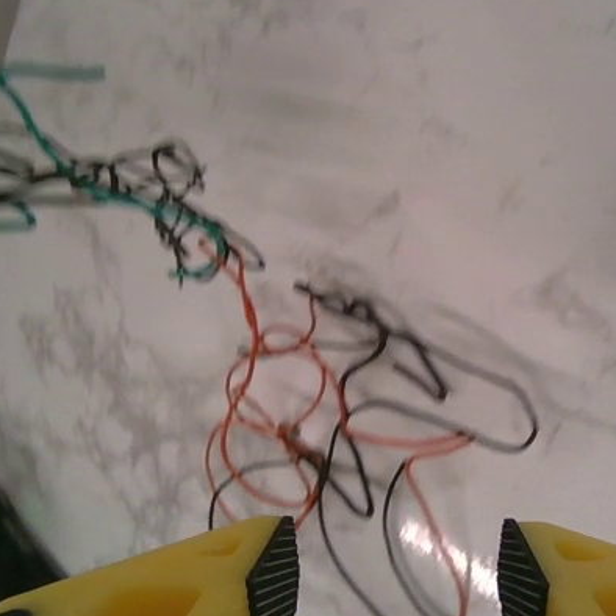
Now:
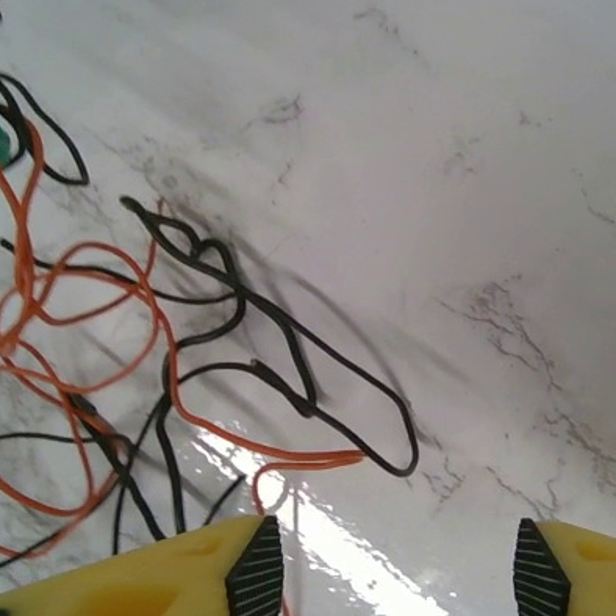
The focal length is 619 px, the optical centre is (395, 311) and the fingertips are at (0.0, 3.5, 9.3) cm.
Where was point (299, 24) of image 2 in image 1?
[385, 146]
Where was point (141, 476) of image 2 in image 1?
[339, 478]
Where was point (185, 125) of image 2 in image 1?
[324, 229]
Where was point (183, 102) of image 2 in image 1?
[322, 216]
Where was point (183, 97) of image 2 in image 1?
[316, 210]
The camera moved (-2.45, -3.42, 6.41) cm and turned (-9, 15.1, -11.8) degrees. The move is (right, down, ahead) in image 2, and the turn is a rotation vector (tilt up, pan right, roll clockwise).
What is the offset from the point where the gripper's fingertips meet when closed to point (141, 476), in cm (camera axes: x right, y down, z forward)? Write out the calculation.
In image 1: (339, 478)
Lens distortion: small
Without the rotation = (339, 478) rotated by (9, -15.1, 11.8) degrees = (146, 352)
Shift in y = 352 - 476 = -124 px
Pixels from centre = 352 - 311 = 41 px
Depth = (focal length × move down - pixels from centre × move ahead) / shift = (619 × (-3.42) - 41 × 6.41) / (-124) = (-2116.98 - 262.81) / (-124) = -2379.79 / (-124) = 19.2 cm
Right of the camera = (x - centre x) × depth / focal length = (141 - 395) × 19.2 / 619 = -7.9 cm
Down from the camera = (y - centre y) × depth / focal length = (476 - 311) × 19.2 / 619 = 5.1 cm
From the fingertips = (right, down, depth) - fingertips = (-7.9, 5.1, 19.2) - (0.0, 3.5, 9.3) = (-7.9, 1.6, 9.9) cm
Would the fingertips close on that exact spot? no
